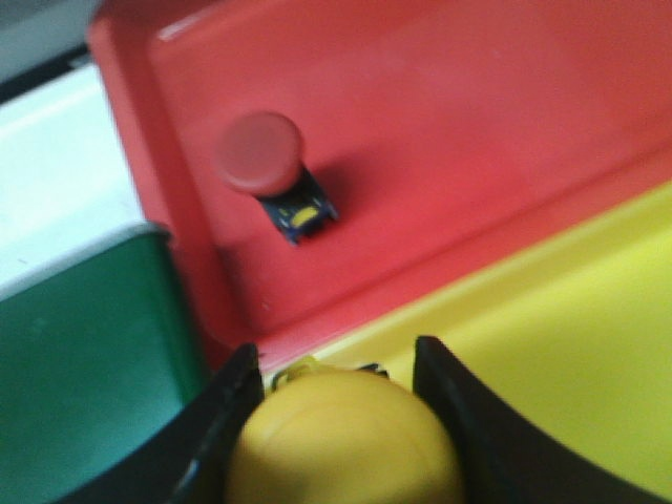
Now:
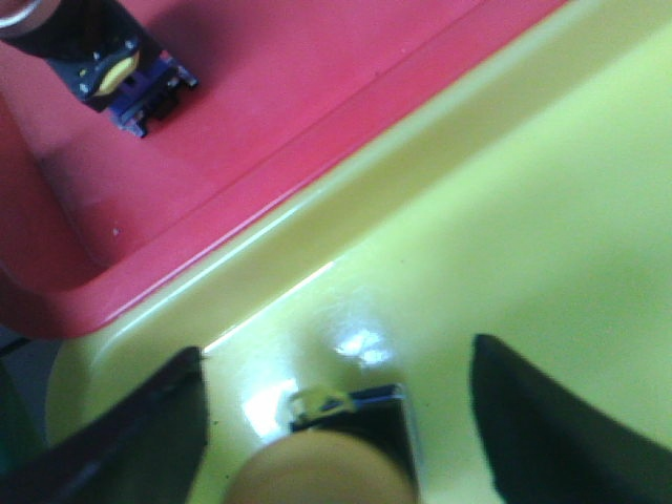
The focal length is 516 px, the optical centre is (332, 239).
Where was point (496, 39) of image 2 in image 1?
[542, 237]
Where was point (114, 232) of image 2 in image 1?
[264, 307]
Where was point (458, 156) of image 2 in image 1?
[508, 301]
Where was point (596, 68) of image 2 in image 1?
[607, 260]
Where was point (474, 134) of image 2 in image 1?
[521, 290]
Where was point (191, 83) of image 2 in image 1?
[335, 219]
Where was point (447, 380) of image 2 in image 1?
hidden
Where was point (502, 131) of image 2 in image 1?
[539, 290]
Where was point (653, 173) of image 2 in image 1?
[638, 336]
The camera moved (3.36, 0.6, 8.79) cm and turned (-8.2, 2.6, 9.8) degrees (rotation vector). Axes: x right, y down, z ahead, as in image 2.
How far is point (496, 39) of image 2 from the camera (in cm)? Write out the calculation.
In image 1: (542, 237)
Lens distortion: small
Corrected for the turn = (542, 237) rotated by (8.2, -2.6, -9.8) degrees = (509, 130)
Disparity in y = 130 - 39 = 91 px
Pixels from centre = 130 - 239 = -109 px
Depth = (focal length * move down - pixels from centre * move ahead) / disparity = (516 * 0.6 - (-109) * 8.79) / 91 = (309.6 - (-958.11)) / 91 = 1267.71 / 91 = 13.9 cm
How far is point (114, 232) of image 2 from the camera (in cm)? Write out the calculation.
In image 1: (264, 307)
Lens distortion: small
Corrected for the turn = (264, 307) rotated by (8.2, -2.6, -9.8) degrees = (247, 246)
Disparity in x = 247 - 114 = 133 px
Pixels from centre = 247 - 332 = -85 px
Depth = (focal length * move right - pixels from centre * move ahead) / disparity = (516 * 3.36 - (-85) * 8.79) / 133 = (1733.76 - (-747.15)) / 133 = 2480.91 / 133 = 18.7 cm
